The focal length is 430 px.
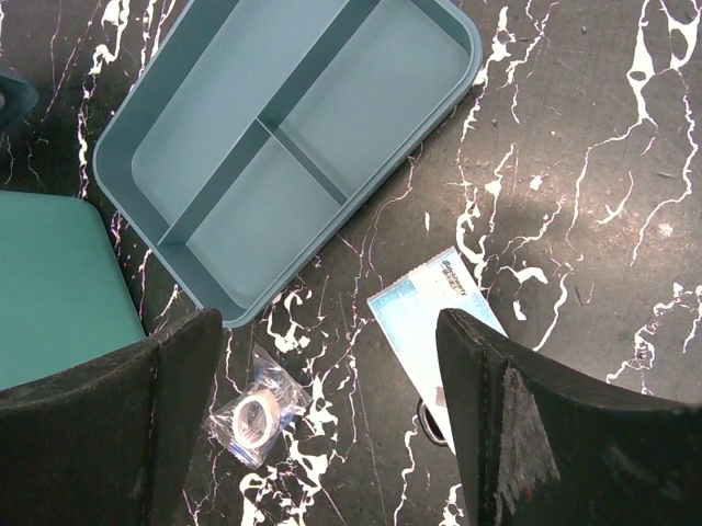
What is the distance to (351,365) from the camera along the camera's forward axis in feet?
0.868

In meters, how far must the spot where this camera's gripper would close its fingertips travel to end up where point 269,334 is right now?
0.142

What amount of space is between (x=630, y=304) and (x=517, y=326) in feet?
0.180

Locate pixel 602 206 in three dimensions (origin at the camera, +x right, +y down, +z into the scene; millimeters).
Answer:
(125, -30, 213)

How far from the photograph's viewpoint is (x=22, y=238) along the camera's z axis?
251 millimetres

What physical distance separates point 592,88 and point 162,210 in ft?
0.883

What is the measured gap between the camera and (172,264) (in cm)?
26.9

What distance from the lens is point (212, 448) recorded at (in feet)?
1.001

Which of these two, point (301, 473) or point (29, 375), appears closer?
point (29, 375)

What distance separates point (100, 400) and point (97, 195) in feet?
0.967

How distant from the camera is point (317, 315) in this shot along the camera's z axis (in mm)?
269

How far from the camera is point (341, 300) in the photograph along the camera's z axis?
26.3 cm

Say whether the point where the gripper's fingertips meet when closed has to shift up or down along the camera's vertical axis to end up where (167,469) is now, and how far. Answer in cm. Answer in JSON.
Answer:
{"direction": "down", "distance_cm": 3.1}

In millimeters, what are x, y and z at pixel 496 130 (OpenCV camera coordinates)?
(76, -72, 226)

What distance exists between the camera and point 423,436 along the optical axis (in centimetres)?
25.4

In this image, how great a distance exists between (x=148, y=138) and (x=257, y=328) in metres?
0.151

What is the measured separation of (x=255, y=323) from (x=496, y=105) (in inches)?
7.66

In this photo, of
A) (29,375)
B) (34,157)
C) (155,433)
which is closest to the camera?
(155,433)

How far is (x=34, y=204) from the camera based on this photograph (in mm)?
266

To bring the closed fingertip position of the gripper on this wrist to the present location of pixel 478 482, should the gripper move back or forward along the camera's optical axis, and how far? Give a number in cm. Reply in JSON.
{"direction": "back", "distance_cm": 4.5}

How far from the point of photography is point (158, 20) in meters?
0.287

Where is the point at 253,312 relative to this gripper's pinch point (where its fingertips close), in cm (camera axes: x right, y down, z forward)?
(-4.9, 1.0, 10.2)

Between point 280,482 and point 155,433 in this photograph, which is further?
point 280,482

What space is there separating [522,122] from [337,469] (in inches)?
9.16

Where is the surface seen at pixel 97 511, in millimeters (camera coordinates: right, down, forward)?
(-44, 43, 74)

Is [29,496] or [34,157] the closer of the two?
[29,496]

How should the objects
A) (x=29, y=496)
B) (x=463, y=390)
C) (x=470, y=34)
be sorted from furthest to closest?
(x=470, y=34), (x=463, y=390), (x=29, y=496)
